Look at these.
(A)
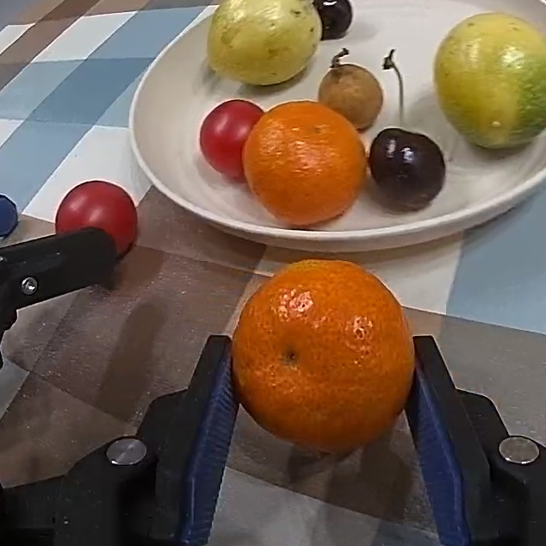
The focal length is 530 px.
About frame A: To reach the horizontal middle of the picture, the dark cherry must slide left.
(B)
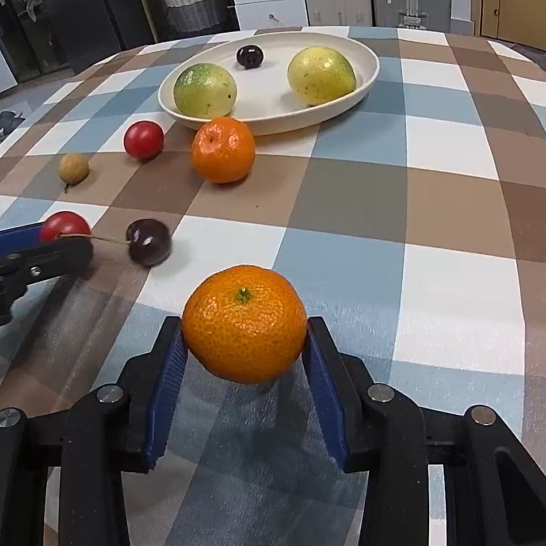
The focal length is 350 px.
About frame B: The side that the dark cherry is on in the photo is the left.
